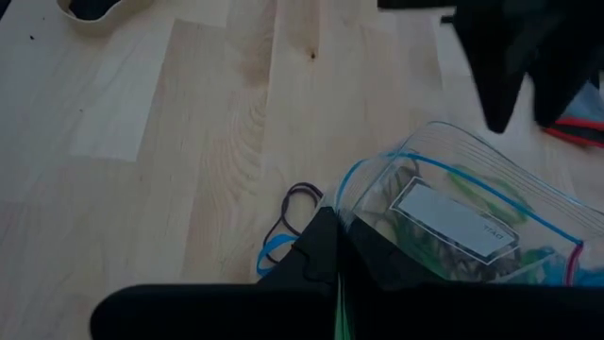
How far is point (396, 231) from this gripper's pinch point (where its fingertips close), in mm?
140

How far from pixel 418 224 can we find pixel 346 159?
0.248 feet

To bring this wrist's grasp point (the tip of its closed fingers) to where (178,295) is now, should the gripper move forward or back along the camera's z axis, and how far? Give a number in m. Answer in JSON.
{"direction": "back", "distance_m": 0.074}

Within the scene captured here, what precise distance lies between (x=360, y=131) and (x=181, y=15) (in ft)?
0.611

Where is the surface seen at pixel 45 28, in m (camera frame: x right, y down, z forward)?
(-0.199, -0.111, 0.234)

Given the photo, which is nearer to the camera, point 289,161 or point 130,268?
point 130,268

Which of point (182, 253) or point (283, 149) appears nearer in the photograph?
point (182, 253)

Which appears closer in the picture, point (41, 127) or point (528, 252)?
point (41, 127)

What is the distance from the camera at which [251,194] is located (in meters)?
0.222

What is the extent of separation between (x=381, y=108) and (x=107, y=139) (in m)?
0.221

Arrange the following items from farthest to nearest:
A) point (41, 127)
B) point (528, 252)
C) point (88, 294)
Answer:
point (528, 252) > point (41, 127) > point (88, 294)

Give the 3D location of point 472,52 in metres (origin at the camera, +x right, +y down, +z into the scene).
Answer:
(0.103, -0.073, 0.185)

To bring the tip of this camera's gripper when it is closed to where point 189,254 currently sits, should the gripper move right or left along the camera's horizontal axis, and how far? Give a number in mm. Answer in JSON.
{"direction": "left", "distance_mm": 85}

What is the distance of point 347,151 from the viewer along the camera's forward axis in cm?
25.2

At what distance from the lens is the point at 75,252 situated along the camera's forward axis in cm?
18.4

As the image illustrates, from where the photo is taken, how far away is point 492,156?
0.934ft

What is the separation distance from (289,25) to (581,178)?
0.324 meters

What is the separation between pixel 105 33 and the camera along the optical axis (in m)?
0.242

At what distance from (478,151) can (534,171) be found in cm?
6.1

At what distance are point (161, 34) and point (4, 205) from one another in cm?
16.5

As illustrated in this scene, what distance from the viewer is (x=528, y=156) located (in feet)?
0.969

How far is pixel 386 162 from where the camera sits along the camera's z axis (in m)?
0.255

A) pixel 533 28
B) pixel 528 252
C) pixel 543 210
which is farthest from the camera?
pixel 543 210

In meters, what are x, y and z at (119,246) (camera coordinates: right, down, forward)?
(-0.116, 0.046, 0.190)

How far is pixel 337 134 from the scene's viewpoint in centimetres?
25.6

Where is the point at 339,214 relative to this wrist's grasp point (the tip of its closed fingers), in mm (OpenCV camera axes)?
(1, -5, -11)

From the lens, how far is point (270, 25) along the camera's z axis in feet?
0.934
